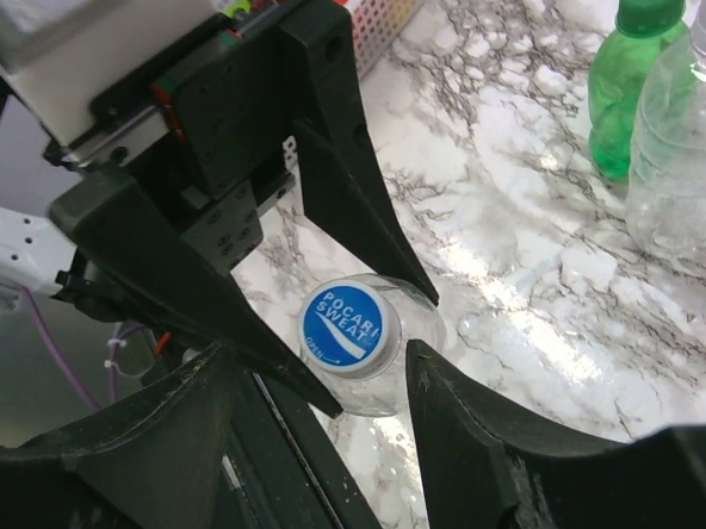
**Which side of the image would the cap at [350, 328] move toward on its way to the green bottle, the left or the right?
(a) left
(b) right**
b

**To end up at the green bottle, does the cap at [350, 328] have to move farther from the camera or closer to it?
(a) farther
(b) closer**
a

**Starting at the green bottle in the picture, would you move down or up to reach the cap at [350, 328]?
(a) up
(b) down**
b

